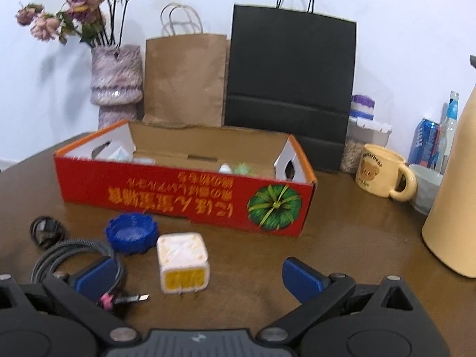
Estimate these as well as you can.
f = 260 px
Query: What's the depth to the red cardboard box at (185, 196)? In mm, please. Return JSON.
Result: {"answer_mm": 290}
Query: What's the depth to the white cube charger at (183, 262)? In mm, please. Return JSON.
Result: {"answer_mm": 199}
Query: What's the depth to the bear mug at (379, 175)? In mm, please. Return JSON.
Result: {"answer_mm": 391}
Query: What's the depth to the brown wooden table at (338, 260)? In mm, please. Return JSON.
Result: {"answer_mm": 252}
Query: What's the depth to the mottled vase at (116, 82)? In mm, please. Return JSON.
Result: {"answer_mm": 529}
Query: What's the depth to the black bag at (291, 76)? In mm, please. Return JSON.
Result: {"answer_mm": 439}
